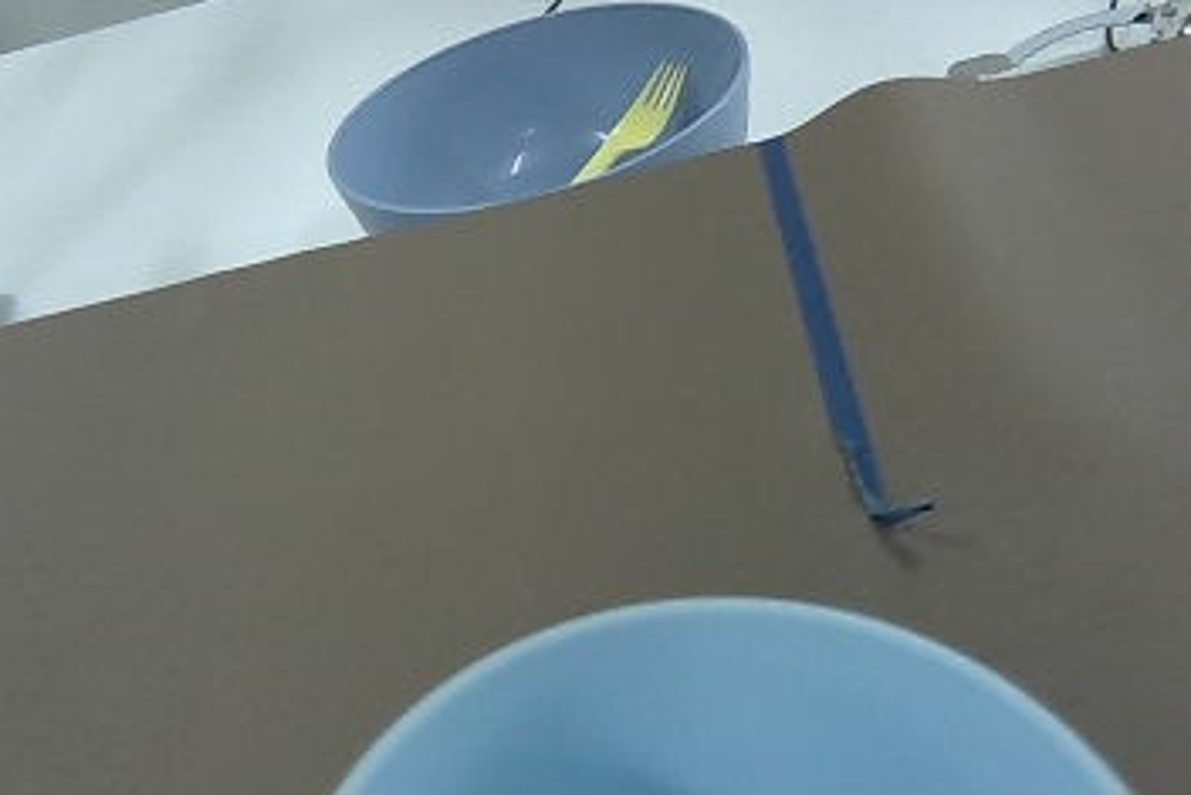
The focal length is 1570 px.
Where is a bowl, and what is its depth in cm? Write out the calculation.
Location: (488, 123)
Edges: (329, 158), (746, 54)
Size in the image = sqrt((746 - 329)^2 + (158 - 54)^2) = 430 px
True size ≈ 19.5 cm
Depth = focal length * true size / size in the image = 1570 * 19.5 / 430 = 71.2 cm
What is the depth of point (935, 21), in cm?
88.7
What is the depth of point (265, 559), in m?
0.469
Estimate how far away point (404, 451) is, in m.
0.497
